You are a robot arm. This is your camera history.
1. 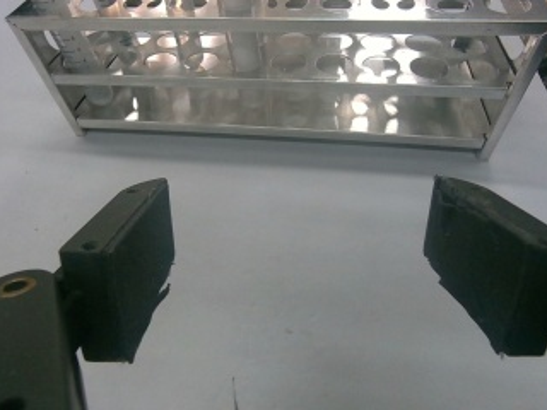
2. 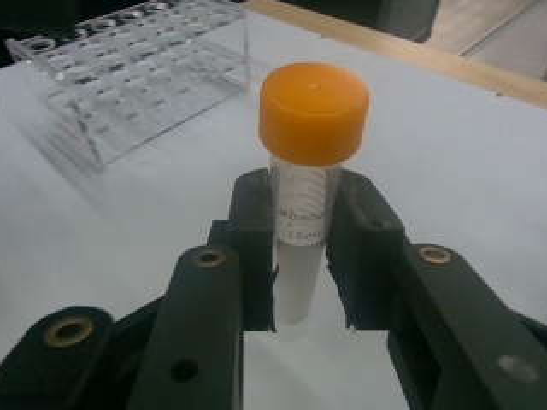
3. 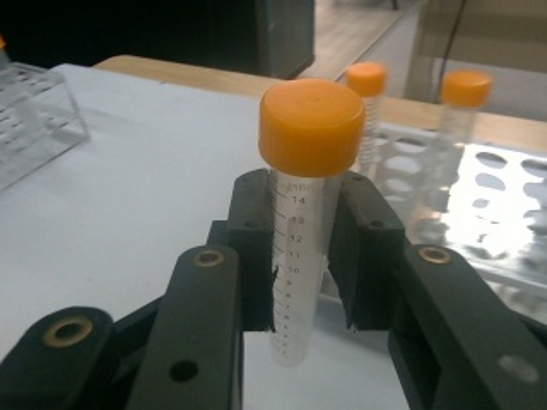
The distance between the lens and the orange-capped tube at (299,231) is 8 centimeters.
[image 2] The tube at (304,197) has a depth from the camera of 7 centimeters.
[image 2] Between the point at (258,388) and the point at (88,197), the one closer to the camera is the point at (258,388).
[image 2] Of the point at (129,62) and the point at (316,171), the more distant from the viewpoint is the point at (129,62).
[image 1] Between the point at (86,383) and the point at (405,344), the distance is 12 centimeters.
